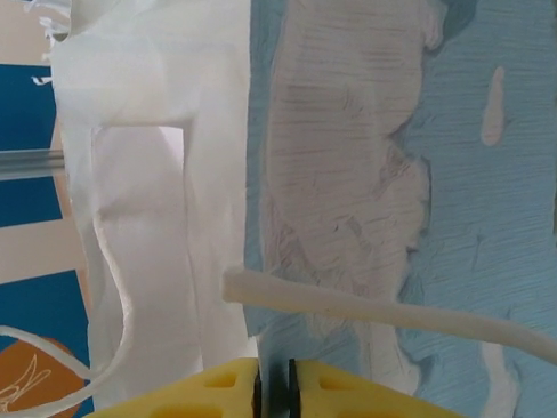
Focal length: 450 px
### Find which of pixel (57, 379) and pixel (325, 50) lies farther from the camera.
pixel (57, 379)

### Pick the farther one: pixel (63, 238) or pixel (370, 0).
pixel (63, 238)

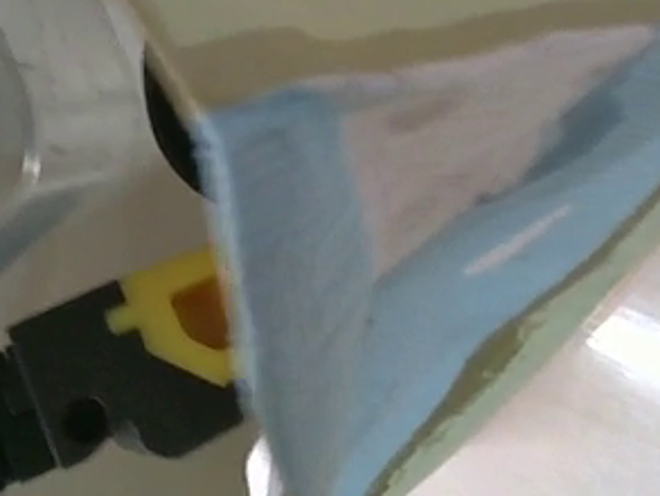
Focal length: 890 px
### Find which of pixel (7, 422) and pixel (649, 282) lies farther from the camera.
pixel (649, 282)

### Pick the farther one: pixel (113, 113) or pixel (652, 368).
pixel (652, 368)

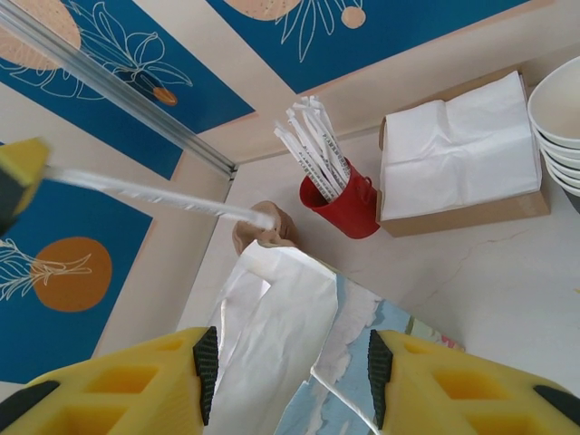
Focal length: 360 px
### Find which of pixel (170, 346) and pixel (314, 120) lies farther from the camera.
pixel (314, 120)

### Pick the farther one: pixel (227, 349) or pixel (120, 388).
pixel (227, 349)

